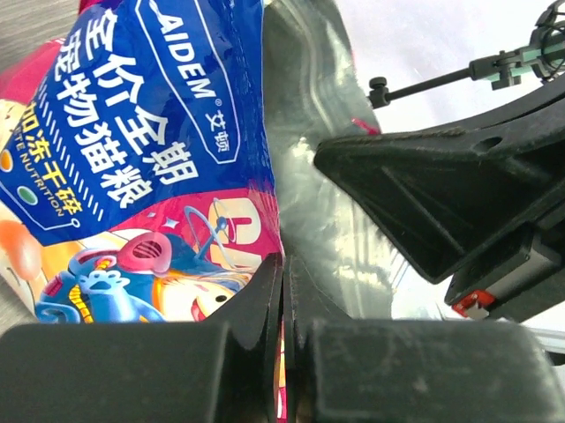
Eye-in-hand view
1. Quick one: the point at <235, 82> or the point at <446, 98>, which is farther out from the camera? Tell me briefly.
The point at <446, 98>.
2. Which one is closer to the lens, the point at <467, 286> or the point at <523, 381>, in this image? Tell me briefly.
The point at <523, 381> is closer.
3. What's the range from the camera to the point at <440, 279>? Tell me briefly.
15.7 cm from the camera.
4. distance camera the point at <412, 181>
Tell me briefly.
15.5 cm from the camera.
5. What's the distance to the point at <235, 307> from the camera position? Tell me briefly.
Somewhere near 8.8 cm.
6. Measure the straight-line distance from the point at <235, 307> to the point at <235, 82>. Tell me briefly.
About 7.9 cm apart.
